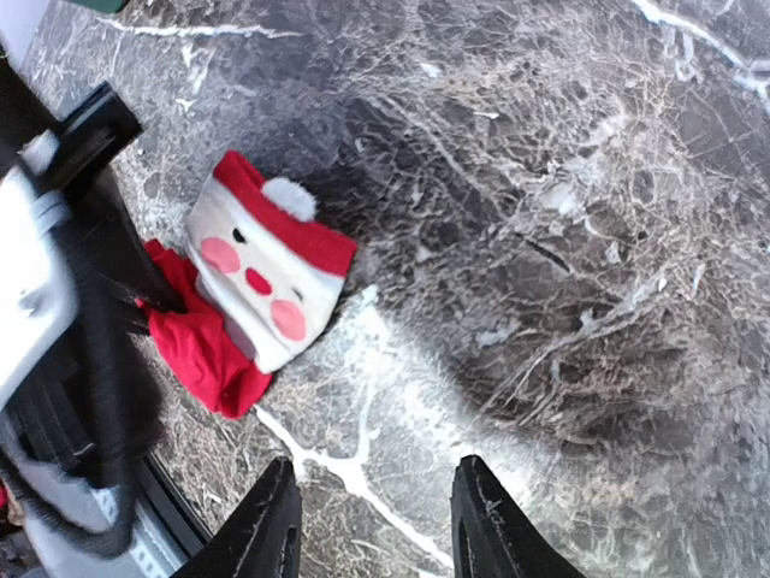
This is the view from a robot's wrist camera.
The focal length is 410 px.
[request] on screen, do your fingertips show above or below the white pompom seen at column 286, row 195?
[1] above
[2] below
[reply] 2
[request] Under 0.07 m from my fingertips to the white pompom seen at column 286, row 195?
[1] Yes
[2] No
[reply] 2
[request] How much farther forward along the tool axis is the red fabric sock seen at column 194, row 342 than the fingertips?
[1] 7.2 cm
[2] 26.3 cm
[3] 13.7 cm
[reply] 1
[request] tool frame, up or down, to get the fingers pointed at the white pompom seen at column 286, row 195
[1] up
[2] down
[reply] 1
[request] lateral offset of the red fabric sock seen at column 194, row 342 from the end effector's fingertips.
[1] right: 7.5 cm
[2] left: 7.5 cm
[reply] 2
